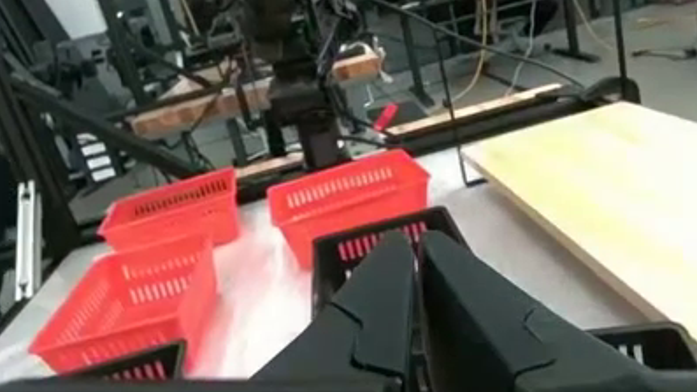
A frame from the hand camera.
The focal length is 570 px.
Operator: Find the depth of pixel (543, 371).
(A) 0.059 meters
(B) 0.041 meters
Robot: (A)
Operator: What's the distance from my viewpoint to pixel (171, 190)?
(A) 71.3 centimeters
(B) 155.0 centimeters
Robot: (A)
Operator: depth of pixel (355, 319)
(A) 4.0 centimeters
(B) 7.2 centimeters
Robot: (B)
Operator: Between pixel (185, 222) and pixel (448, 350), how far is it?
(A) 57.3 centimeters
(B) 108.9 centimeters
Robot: (A)
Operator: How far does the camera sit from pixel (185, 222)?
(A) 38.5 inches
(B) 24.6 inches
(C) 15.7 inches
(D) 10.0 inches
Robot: (B)
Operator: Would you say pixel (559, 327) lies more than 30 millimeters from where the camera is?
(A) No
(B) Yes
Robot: (B)
